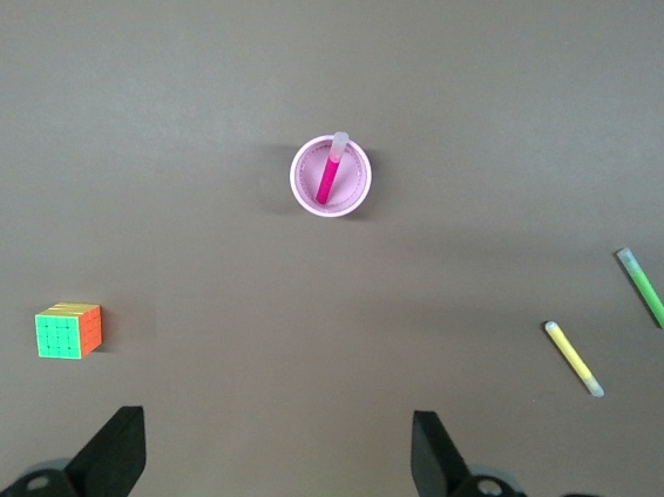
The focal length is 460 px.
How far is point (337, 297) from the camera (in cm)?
63.0
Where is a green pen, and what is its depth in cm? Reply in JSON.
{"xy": [625, 254], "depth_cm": 59.3}
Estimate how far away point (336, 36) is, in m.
0.561
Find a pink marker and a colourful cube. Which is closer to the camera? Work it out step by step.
Pink marker: pixel (341, 137), depth ≈ 48.2 cm
Colourful cube: pixel (67, 329), depth ≈ 60.1 cm
Compare the depths: 48.2 < 60.1
Answer: pink marker
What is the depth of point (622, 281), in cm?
60.6
